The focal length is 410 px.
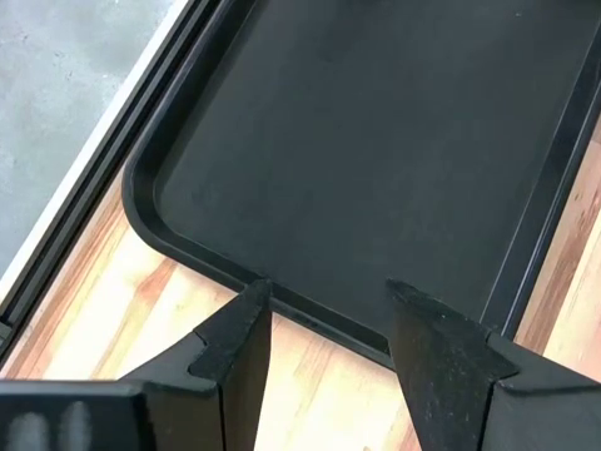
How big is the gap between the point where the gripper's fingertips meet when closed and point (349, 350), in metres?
0.250

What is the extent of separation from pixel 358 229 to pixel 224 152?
0.144m

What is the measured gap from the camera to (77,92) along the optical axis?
134.0 cm

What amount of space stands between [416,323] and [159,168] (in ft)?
1.117

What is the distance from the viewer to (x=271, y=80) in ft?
1.291

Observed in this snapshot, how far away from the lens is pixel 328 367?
0.340m

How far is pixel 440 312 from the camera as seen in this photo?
85 mm

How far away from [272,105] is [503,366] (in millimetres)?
357

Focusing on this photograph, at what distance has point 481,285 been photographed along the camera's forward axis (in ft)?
1.135

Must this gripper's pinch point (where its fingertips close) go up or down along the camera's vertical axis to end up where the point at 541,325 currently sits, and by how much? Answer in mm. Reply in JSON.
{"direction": "down", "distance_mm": 64}

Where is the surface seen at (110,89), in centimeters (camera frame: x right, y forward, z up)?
(-63.0, 133.4, 45.1)

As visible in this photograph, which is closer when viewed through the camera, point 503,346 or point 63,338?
point 503,346

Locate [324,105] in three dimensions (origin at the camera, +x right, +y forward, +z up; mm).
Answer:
(23, 386, 113)

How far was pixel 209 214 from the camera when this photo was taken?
369 mm

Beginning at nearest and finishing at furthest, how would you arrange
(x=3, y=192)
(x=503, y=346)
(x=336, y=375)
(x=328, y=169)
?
(x=503, y=346) < (x=336, y=375) < (x=328, y=169) < (x=3, y=192)

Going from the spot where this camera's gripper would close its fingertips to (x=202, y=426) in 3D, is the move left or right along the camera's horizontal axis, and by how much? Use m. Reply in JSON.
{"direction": "left", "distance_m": 0.021}

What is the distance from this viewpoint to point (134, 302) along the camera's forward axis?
1.170 ft

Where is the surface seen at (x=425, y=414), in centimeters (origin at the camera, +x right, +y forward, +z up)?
(2.5, 8.1, -3.8)

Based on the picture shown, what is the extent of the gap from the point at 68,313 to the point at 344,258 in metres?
0.251

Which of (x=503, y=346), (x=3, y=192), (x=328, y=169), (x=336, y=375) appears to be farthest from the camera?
(x=3, y=192)

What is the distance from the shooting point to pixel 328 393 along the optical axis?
1.101ft

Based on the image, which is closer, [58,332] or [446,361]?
[446,361]

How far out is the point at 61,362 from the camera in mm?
348

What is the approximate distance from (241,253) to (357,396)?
0.156 m

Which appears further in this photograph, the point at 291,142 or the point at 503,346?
the point at 291,142

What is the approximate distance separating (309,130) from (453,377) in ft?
1.091

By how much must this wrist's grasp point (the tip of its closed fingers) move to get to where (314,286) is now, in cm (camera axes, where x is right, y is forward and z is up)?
(0.4, 24.2, -3.3)
